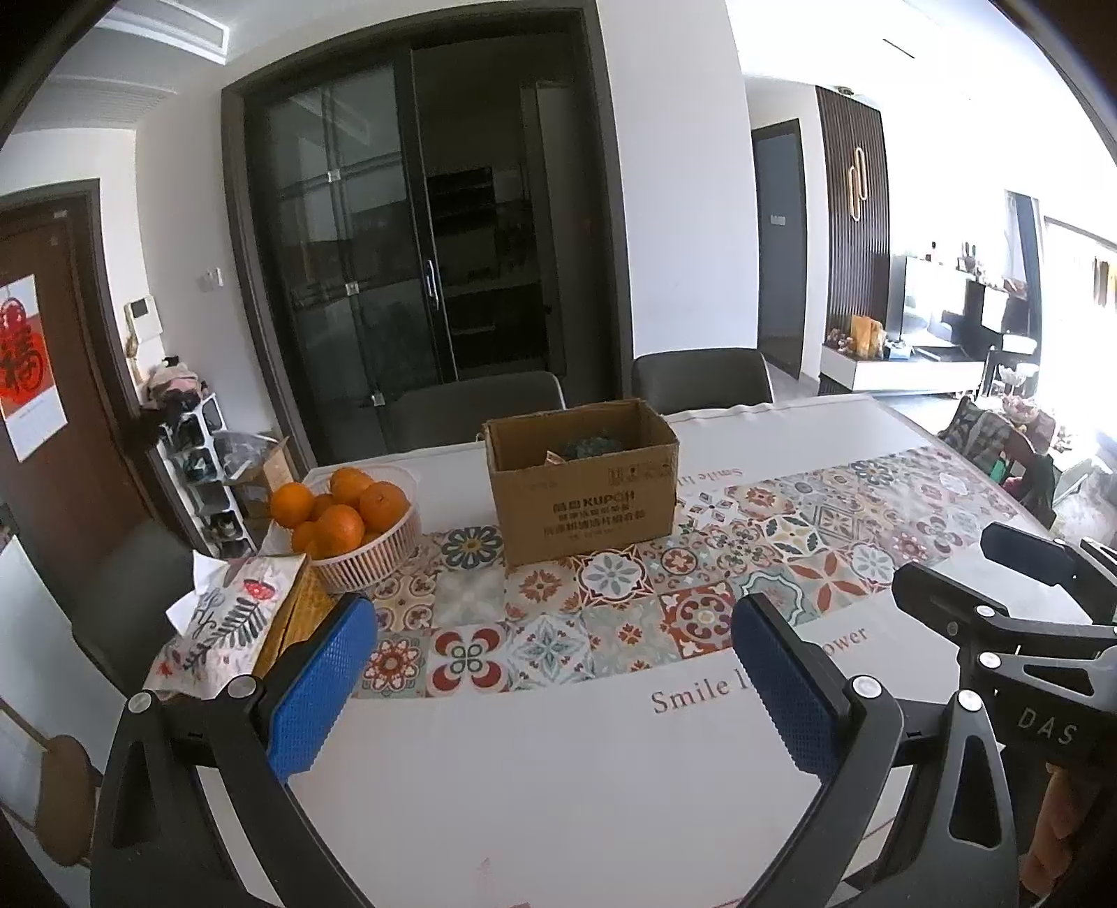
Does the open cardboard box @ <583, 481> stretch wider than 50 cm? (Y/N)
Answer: N
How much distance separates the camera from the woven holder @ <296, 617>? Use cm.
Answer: 40.6 cm
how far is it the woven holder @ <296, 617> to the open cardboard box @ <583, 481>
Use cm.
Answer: 37.8 cm
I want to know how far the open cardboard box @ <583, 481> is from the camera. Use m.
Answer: 0.512 m
